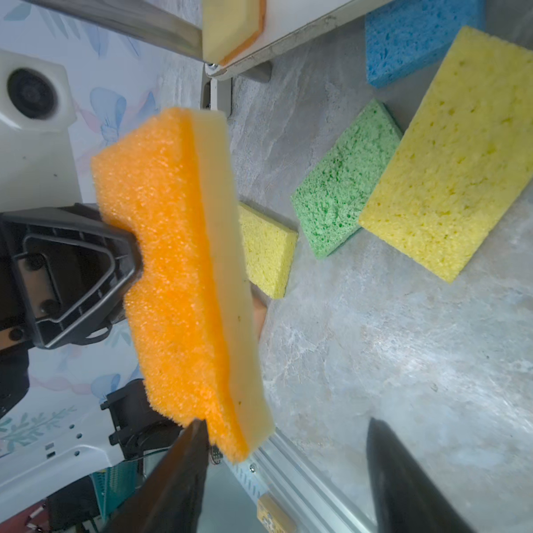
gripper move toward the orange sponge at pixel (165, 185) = left by 3.9 centimeters, then up by 6.5 centimeters, then forward by 3.9 centimeters
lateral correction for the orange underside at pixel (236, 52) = left
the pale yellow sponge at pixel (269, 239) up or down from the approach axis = down
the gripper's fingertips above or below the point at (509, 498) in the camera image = above
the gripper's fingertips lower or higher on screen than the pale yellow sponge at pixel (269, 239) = lower
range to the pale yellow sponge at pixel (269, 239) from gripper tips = 25.8 centimeters
